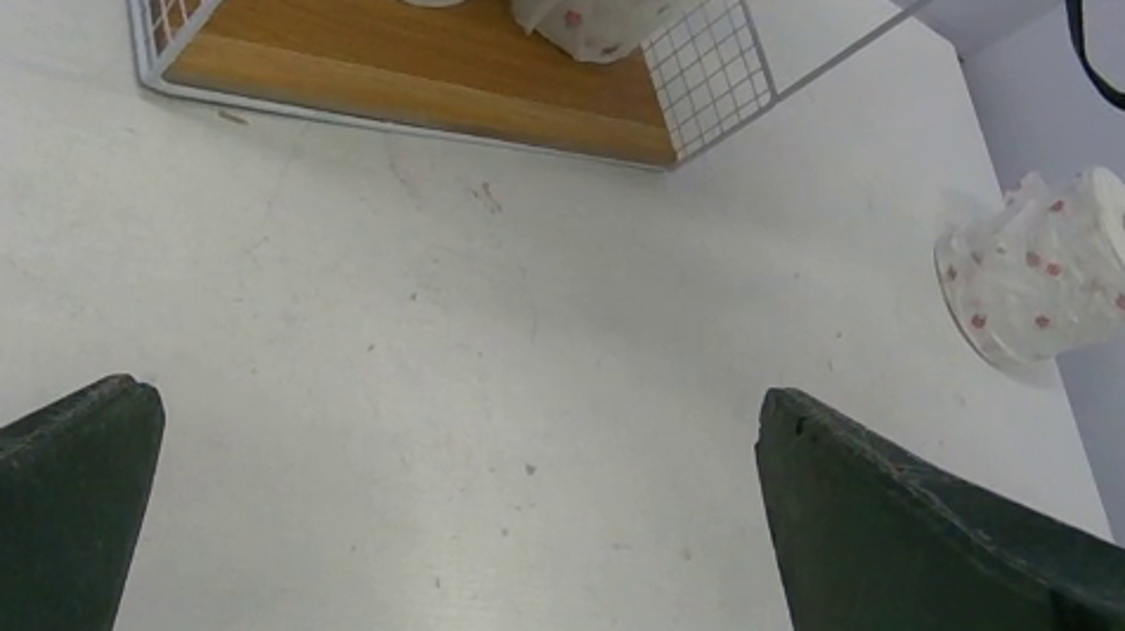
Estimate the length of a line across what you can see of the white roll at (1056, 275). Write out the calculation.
Actual size: about 12.2 cm
Edges: (1025, 179), (1079, 345)
Size in pixels = sqrt((1079 - 1025)^2 + (345 - 179)^2) = 175 px
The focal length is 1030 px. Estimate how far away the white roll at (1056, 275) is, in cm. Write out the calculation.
Depth = focal length * actual size / size in pixels = 1030 * 12.2 / 175 = 71.8 cm
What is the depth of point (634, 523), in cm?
45.4
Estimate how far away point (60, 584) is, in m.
0.117
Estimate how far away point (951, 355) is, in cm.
70.6
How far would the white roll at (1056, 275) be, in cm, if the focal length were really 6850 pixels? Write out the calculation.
Depth = focal length * actual size / size in pixels = 6850 * 12.2 / 175 = 477.5 cm
